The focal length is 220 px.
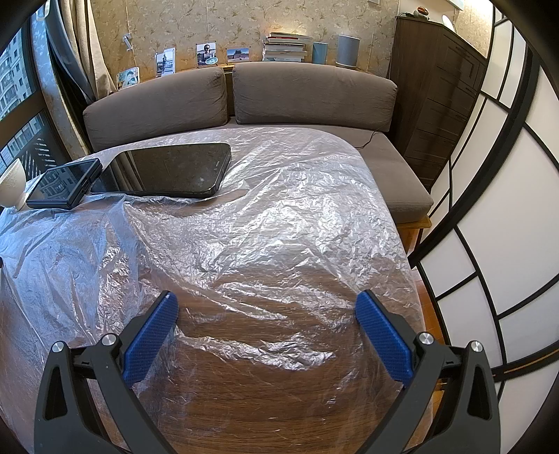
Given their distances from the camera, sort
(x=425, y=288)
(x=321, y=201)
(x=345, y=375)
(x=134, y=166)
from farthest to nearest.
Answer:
1. (x=425, y=288)
2. (x=134, y=166)
3. (x=321, y=201)
4. (x=345, y=375)

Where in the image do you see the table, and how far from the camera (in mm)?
(258, 411), 79 mm

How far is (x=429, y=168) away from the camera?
109.0 centimetres

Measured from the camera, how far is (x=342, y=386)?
0.281 feet

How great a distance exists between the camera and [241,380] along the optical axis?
0.09m

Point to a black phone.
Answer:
(64, 186)

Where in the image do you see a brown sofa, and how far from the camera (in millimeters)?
[307, 94], 928 millimeters

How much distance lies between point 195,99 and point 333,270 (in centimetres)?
116.0

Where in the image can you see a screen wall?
(506,209)

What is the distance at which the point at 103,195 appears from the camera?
161mm

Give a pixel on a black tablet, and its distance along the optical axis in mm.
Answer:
(174,167), 174 mm

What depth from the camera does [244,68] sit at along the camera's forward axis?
0.83 m

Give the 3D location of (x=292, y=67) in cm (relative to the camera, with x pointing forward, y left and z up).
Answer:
(83.0, -11.7, 84.7)

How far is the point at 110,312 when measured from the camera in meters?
0.10

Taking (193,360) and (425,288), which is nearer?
(193,360)

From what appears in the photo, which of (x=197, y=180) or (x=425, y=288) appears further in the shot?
(x=425, y=288)

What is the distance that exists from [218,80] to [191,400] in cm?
121.1

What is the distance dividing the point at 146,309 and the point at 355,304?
0.12 metres

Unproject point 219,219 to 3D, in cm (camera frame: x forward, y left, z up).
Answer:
(14.5, 3.4, 1.2)

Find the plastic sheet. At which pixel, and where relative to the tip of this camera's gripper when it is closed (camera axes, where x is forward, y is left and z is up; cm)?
(265, 223), offset (1.4, 0.4, 4.5)

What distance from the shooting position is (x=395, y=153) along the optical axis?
3.178ft

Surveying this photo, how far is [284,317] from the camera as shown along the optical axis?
0.11 meters

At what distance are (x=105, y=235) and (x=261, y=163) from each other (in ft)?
0.49
